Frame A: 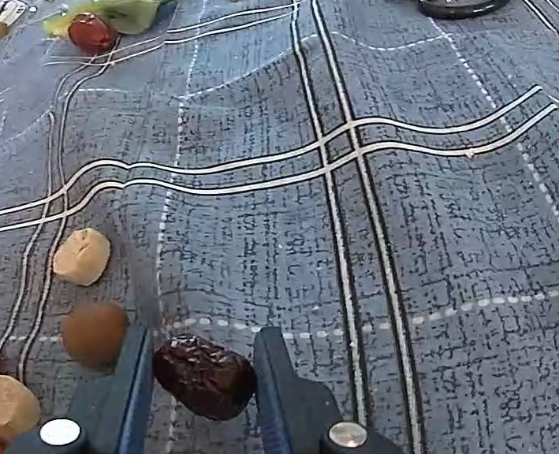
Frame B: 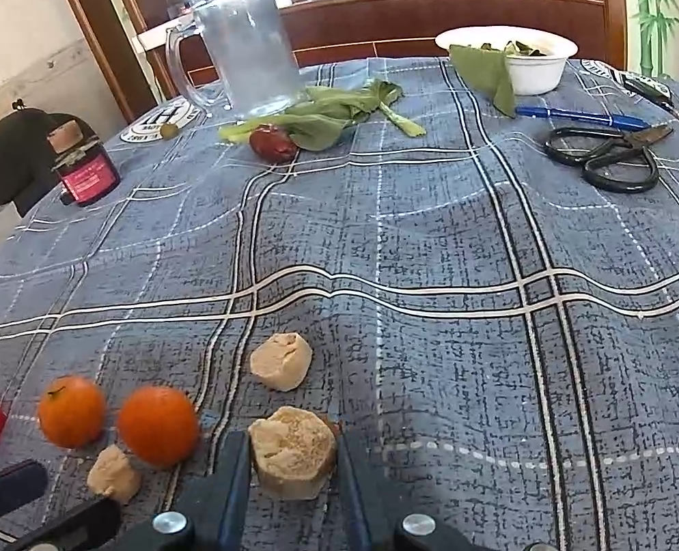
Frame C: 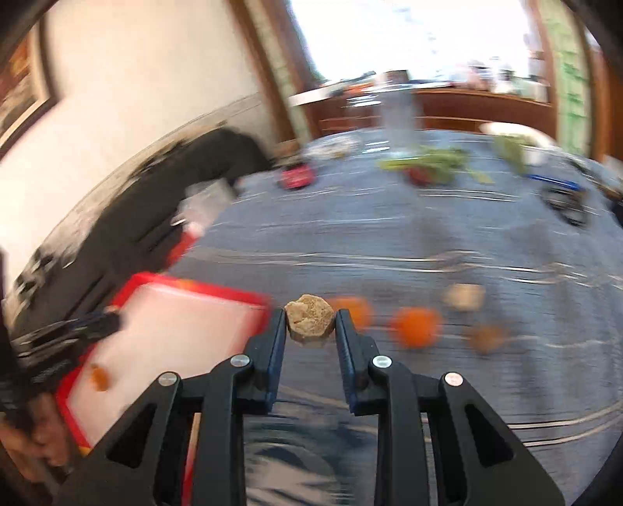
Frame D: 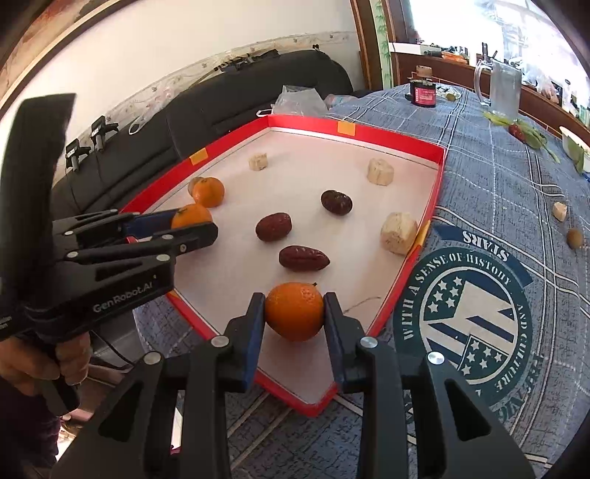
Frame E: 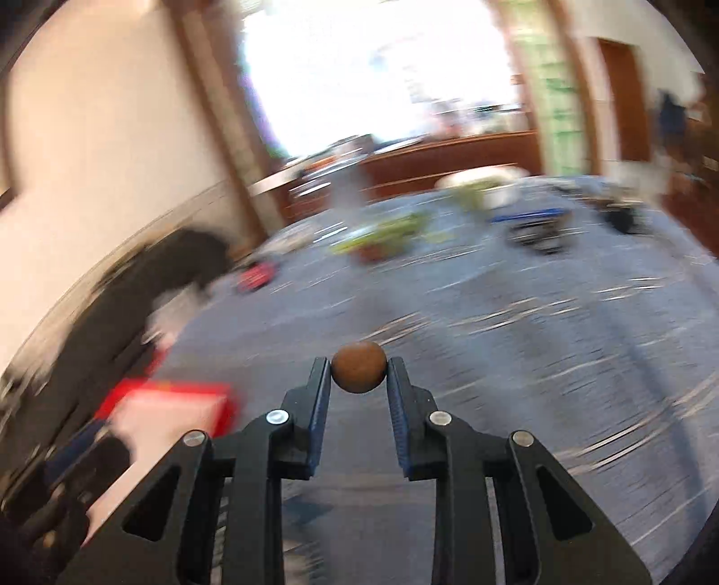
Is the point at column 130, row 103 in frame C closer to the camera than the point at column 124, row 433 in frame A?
nope
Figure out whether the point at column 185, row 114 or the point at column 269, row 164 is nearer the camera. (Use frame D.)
the point at column 269, row 164
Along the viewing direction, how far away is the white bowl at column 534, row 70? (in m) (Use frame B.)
0.332 m
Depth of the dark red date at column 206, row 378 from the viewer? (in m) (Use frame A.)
0.108 m
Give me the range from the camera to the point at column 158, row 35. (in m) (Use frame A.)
0.322 m
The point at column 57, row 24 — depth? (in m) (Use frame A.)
0.381 m
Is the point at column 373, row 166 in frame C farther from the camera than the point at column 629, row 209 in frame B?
yep
